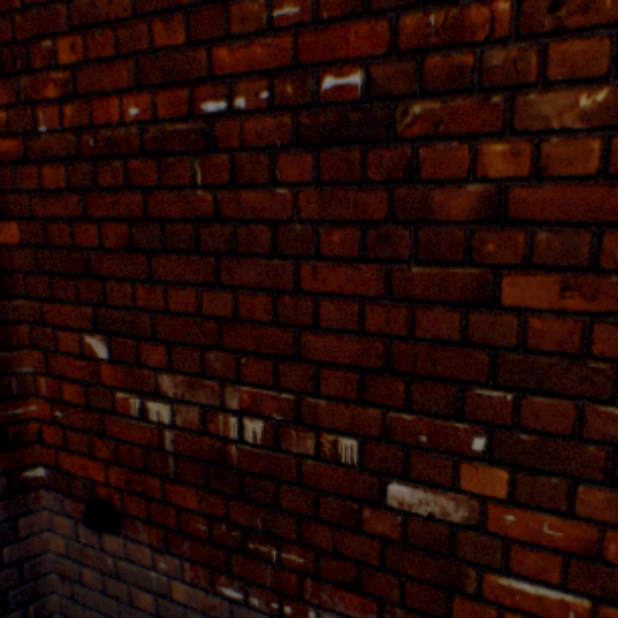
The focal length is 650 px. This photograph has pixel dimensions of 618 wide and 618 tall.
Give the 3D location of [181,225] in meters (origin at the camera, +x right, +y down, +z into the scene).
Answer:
(-0.38, -0.24, 2.22)

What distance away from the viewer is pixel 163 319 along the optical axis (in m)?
2.32

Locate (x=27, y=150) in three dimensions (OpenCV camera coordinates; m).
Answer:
(-0.99, -0.54, 2.69)

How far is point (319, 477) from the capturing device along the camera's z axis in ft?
6.38

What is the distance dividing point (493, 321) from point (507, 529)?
54cm

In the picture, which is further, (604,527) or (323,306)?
(323,306)

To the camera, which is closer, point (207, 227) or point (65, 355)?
point (207, 227)

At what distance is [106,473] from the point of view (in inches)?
102

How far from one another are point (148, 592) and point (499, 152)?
2.06 m

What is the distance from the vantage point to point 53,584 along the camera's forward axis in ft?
9.57

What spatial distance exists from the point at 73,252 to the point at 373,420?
4.50ft

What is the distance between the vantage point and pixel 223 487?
221 cm

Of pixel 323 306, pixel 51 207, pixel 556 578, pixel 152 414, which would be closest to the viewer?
pixel 556 578

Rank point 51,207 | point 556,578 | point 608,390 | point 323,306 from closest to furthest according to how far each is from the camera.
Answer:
point 608,390 < point 556,578 < point 323,306 < point 51,207

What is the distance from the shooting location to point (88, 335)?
8.47 feet

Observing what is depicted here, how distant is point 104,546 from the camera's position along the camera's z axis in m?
2.66

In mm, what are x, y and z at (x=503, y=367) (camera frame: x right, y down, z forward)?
(486, 149, 1554)

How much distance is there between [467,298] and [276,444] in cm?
80

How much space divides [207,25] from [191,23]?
0.22ft

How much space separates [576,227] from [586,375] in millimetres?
337

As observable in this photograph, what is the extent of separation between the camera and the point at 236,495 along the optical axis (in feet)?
7.13

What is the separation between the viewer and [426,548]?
1.72 m

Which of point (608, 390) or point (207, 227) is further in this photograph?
point (207, 227)
